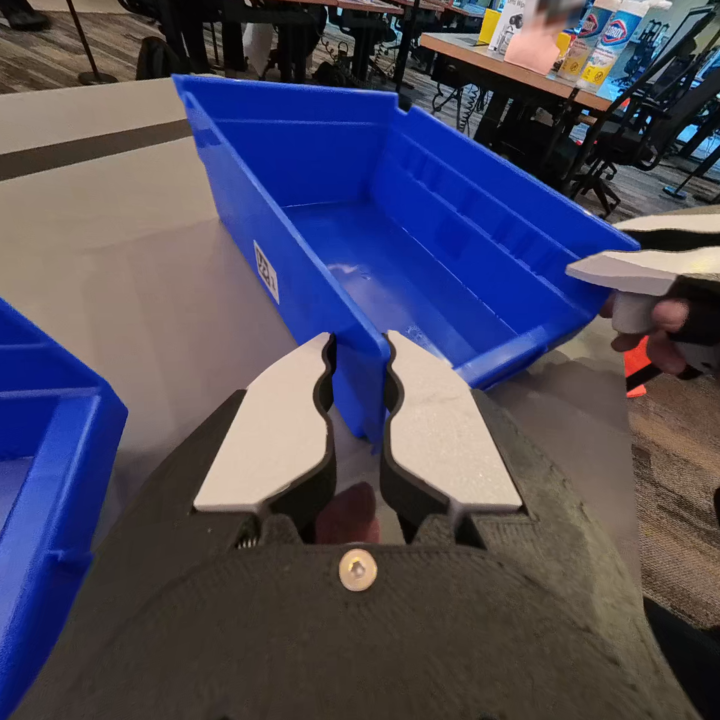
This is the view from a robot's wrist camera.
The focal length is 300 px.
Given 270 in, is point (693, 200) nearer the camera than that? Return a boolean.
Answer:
true
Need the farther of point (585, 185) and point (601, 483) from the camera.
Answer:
point (585, 185)
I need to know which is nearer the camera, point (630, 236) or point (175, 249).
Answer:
point (630, 236)
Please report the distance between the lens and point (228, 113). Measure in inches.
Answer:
9.5 in
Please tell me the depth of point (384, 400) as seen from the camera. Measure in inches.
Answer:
4.2 in
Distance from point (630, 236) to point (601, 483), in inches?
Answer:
6.7 in
